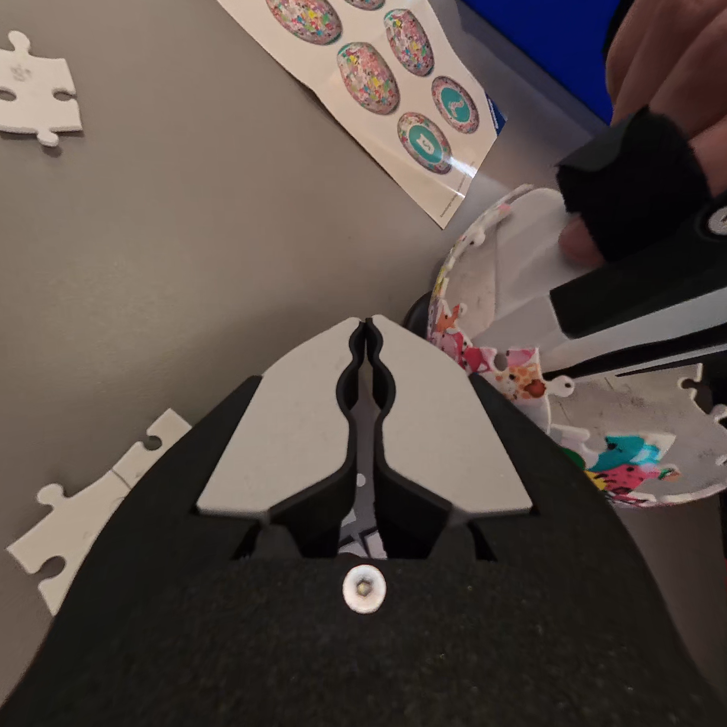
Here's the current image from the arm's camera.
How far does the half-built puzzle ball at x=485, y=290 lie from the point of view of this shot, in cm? 11.9 centimetres
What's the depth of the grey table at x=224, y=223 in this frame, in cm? 15.0 centimetres
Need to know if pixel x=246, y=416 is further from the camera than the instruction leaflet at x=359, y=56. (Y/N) N
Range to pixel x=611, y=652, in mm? 45 millimetres
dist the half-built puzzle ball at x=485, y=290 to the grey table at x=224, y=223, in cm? 11.3 centimetres
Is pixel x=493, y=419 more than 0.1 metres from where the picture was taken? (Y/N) N
